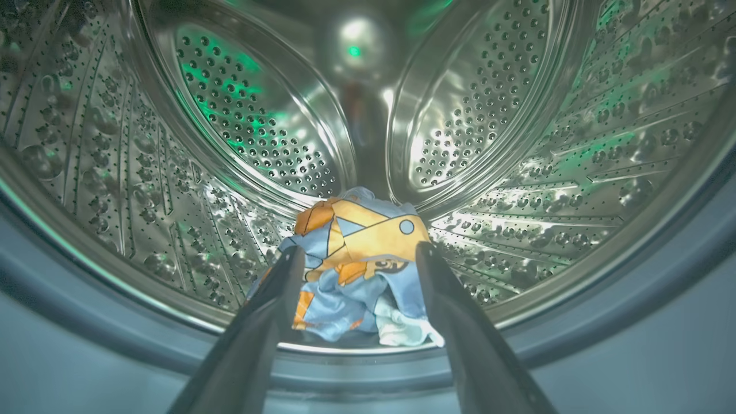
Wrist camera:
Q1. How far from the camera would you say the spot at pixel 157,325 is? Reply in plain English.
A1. Roughly 6.1 inches.

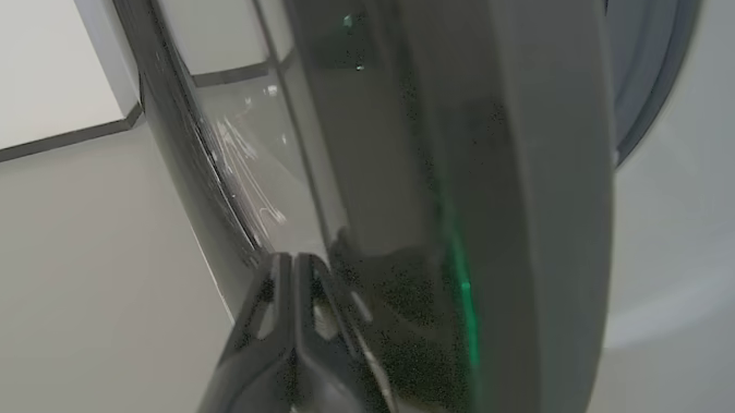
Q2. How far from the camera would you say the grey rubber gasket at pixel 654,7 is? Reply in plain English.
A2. Roughly 8.4 inches.

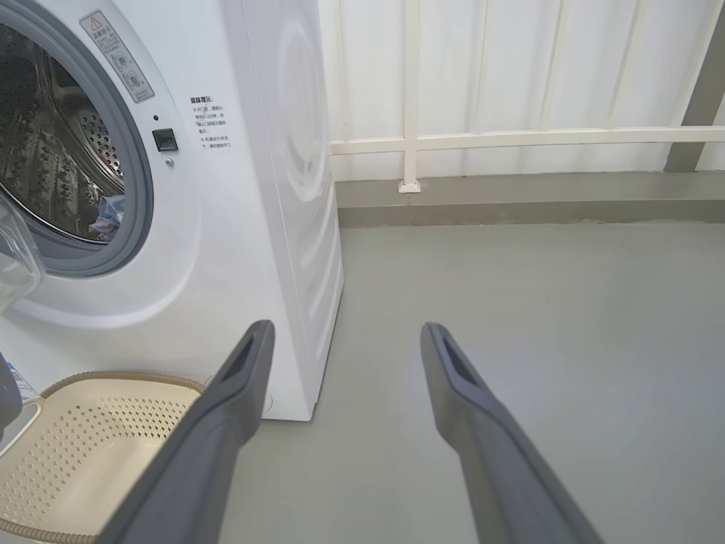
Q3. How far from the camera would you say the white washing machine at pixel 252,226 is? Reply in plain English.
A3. Roughly 15.2 inches.

